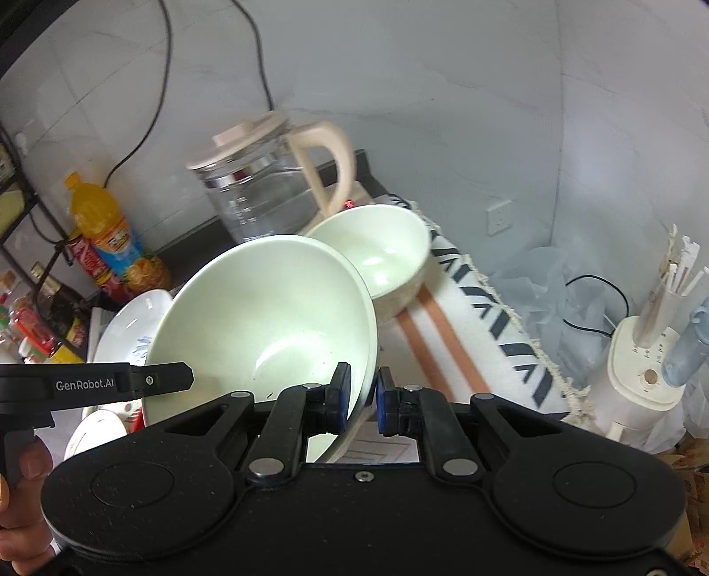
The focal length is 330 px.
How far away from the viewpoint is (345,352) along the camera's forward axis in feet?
0.598

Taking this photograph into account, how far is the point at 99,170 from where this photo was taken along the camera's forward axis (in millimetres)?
395

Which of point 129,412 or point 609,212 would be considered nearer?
point 129,412

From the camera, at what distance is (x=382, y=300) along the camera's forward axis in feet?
0.966

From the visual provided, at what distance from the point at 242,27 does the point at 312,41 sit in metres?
0.114

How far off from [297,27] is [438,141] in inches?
13.78

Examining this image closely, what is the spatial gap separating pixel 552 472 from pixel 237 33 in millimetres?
567

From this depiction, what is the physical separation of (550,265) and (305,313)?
84.6 centimetres

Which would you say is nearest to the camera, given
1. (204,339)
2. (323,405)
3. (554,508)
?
(554,508)

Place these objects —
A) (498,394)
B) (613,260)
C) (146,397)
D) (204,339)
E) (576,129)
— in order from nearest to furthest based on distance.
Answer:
(146,397) → (204,339) → (498,394) → (576,129) → (613,260)

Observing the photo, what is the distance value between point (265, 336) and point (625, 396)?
0.586 metres

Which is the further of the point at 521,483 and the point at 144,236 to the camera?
the point at 144,236

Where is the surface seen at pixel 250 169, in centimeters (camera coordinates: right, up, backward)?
(-13.1, 14.0, -34.3)

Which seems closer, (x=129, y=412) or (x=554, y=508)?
(x=554, y=508)

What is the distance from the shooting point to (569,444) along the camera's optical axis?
56 millimetres

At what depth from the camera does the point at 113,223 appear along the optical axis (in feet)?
1.323

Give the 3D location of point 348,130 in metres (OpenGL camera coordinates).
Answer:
(-0.028, 0.284, -0.531)

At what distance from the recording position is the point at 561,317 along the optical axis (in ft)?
2.580

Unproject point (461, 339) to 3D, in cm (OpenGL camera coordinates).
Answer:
(9.4, -4.6, -31.3)

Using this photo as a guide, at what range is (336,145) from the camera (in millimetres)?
362

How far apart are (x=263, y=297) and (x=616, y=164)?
78.7cm

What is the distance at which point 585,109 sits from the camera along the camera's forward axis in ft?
1.816

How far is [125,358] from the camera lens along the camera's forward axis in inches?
16.79
